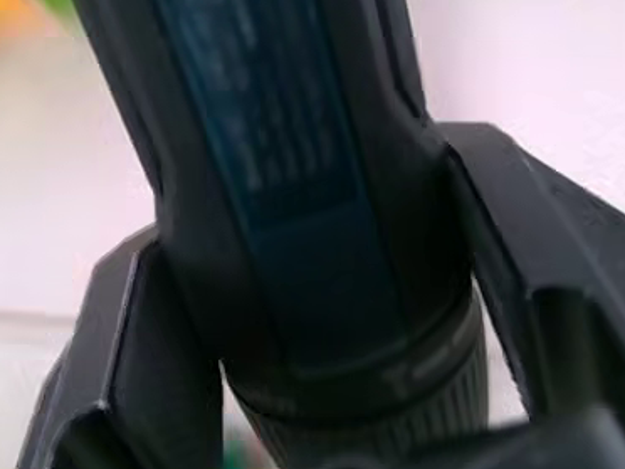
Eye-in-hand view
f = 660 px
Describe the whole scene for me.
A black, rounded object with a dark blue panel fills the middle of the view, with black gripper fingers on either side. The background is pale and out of focus, with a patch of green and orange in the top left corner.

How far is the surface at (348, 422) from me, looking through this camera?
about 8.3 centimeters

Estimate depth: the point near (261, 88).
about 6.2 centimeters

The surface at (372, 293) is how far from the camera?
about 7.5 centimeters

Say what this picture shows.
A blurry close-up of a dark cylindrical object with a blue strip along it, between two black gripper fingers.

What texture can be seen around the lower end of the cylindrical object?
It has a band of fine parallel ridges running around it.

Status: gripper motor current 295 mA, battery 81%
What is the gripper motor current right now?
295 mA

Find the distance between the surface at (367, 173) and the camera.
about 6.8 centimeters

